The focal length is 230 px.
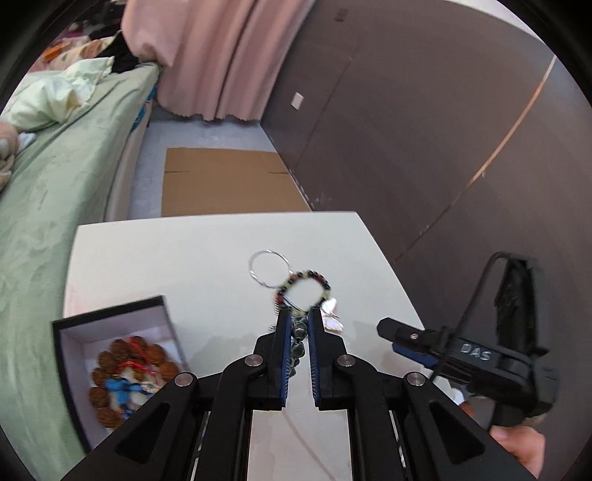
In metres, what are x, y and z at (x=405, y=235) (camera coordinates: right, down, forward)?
(0.346, -0.069, 0.673)

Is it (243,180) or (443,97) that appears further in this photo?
(243,180)

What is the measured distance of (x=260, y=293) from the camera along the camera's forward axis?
23.9 cm

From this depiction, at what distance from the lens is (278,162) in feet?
4.11

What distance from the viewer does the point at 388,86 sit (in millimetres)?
597

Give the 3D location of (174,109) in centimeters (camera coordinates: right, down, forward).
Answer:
(-80.5, -96.5, 108.9)

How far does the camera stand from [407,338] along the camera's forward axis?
0.15 m

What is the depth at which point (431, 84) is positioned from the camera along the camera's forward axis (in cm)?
46.0

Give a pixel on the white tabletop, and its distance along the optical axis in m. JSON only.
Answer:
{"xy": [148, 259], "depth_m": 0.207}

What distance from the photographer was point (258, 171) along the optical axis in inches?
44.41

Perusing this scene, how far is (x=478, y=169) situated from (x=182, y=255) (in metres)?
0.68

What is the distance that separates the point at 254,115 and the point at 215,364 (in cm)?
164.7

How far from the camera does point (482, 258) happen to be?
17.89 inches

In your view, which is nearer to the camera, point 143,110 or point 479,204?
point 479,204

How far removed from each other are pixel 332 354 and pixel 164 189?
39.63 inches

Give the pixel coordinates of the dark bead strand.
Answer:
[299,333]

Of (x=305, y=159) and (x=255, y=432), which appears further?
(x=305, y=159)

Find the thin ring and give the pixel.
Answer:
(268, 268)

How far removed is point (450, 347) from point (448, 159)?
607 millimetres

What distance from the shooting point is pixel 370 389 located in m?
0.06
